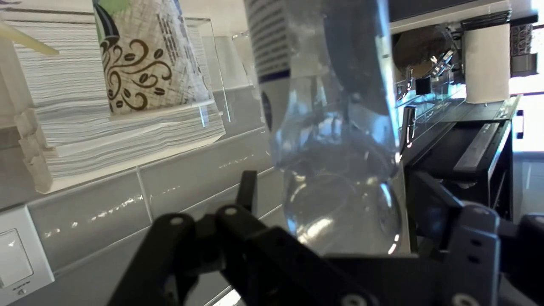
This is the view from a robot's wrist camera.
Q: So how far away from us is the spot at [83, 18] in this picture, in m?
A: 0.347 meters
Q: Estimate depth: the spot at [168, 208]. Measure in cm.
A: 56.0 centimeters
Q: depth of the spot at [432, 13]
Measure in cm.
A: 94.4 centimeters
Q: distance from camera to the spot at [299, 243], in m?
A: 0.092 meters
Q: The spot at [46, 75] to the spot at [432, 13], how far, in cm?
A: 100.7 centimeters
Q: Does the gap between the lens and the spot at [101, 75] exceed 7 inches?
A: yes
